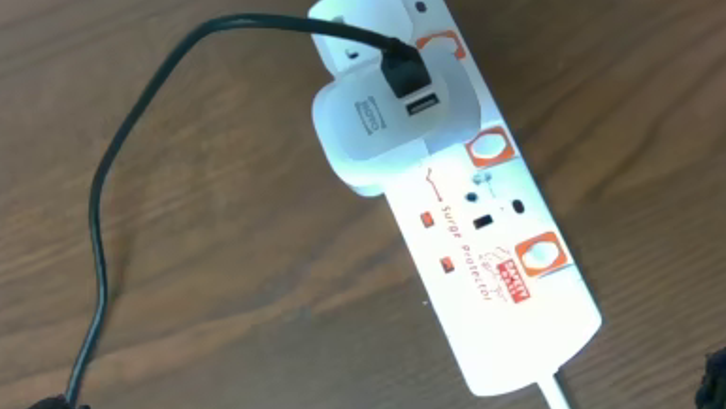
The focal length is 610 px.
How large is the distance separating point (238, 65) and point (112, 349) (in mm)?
167

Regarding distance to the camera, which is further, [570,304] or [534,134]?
[534,134]

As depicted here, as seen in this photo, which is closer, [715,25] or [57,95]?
[715,25]

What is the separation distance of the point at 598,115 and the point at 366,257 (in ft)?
0.448

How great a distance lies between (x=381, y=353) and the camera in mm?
298

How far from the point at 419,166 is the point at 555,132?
90 mm

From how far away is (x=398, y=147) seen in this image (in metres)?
0.255

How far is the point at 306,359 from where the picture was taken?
0.992ft

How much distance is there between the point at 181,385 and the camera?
30.9 centimetres

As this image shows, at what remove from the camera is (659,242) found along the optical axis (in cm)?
29.0

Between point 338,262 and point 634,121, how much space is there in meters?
0.164

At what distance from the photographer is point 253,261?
316 mm

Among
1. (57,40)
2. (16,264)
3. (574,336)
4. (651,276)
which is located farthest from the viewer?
(57,40)

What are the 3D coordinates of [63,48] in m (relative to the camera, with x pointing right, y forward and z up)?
(-0.177, 0.361, 0.092)

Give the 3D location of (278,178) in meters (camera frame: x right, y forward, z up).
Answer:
(-0.045, 0.324, 0.014)

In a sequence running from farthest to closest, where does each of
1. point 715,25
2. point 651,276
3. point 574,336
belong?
point 715,25, point 651,276, point 574,336

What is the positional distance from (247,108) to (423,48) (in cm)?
10.2

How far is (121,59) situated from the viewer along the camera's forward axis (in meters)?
0.353

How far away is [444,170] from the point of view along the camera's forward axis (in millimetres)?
283

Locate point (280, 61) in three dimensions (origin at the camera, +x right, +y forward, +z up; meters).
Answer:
(-0.046, 0.338, 0.079)

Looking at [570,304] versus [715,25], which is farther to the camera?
[715,25]

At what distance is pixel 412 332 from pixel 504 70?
5.61 inches

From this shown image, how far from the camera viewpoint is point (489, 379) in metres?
0.265
